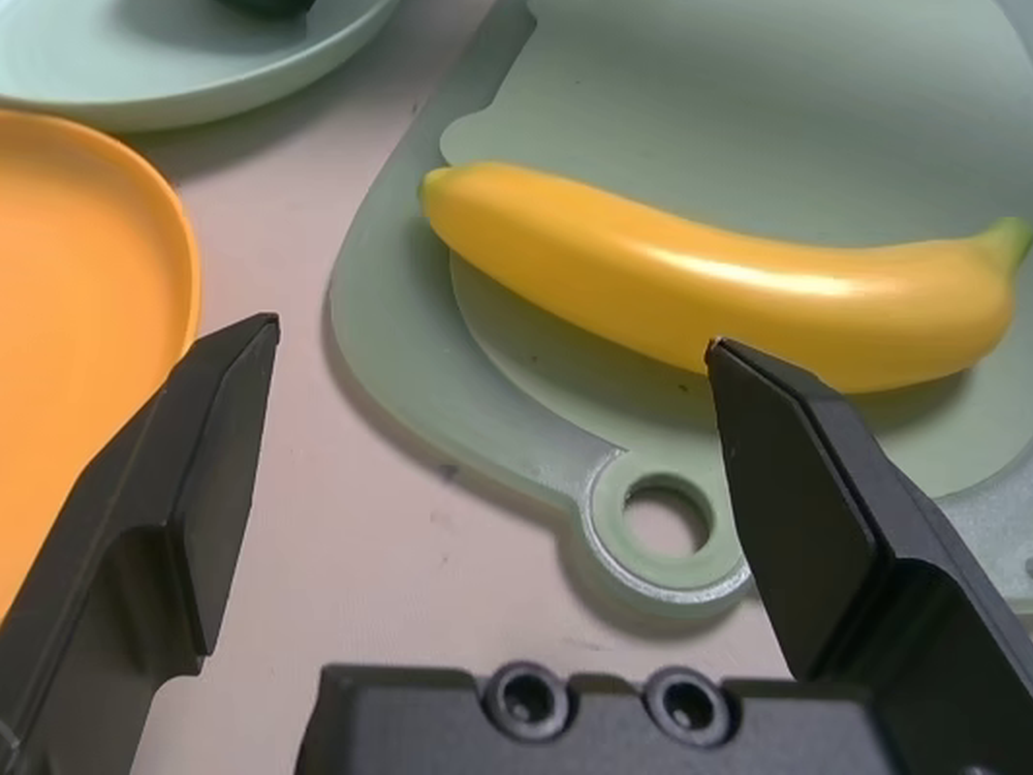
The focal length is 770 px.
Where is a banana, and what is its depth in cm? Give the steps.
Position in the image: (721, 281)
Edge pixels: (457, 255), (1012, 314)
Size in the image = √((1012 - 457)² + (314 - 255)²) = 558 px
True size ≈ 13.1 cm
Distance = focal length × true size / size in the image = 770 × 13.1 / 558 = 18.1 cm
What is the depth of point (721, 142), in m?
0.25
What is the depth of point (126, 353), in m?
0.20
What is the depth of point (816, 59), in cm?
28.2
